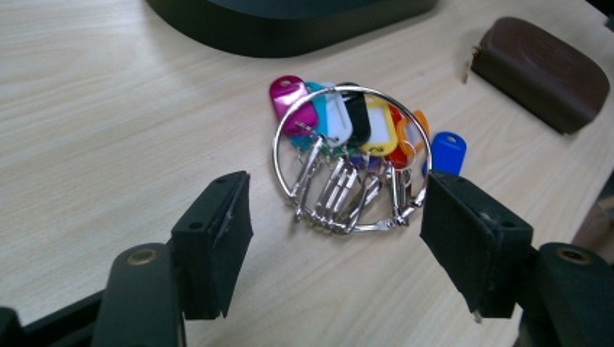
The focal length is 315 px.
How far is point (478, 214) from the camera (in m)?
0.072
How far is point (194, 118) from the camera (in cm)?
16.5
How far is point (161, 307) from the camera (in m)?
0.053
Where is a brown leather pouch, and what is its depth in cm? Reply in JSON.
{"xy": [542, 70], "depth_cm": 24.0}
